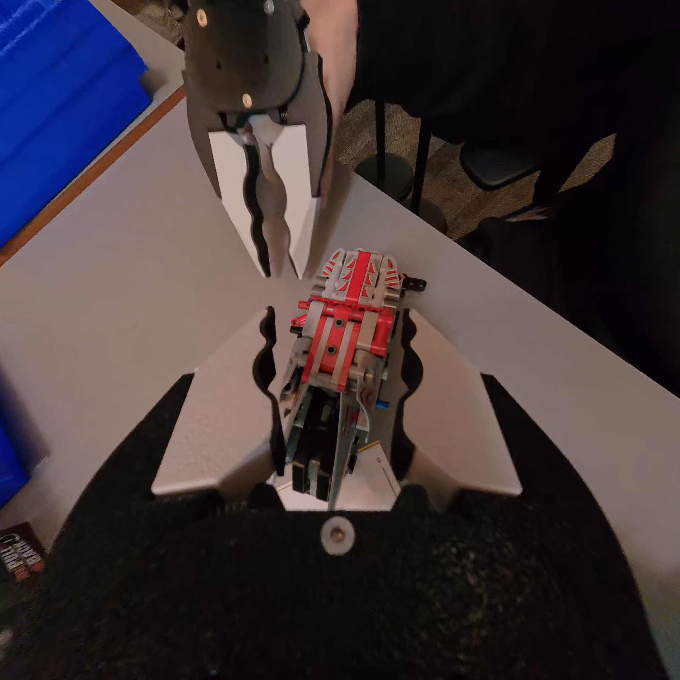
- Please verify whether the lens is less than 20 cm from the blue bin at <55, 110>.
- No
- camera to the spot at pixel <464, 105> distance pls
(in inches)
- Close to 9.8 in.
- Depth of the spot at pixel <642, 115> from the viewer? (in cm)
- It's 20.2 cm away.
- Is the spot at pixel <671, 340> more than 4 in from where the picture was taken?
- Yes
